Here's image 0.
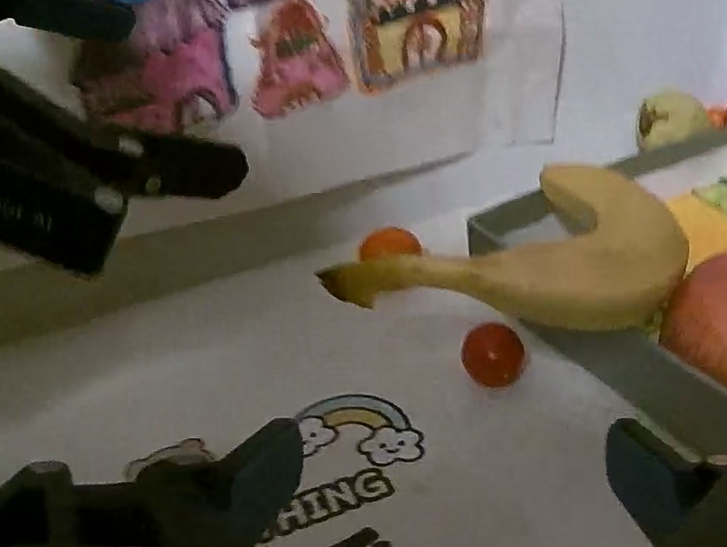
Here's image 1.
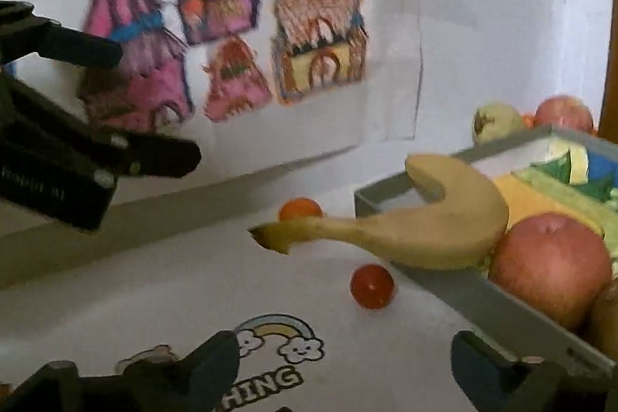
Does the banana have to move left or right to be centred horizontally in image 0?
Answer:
left
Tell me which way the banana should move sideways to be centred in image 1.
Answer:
left
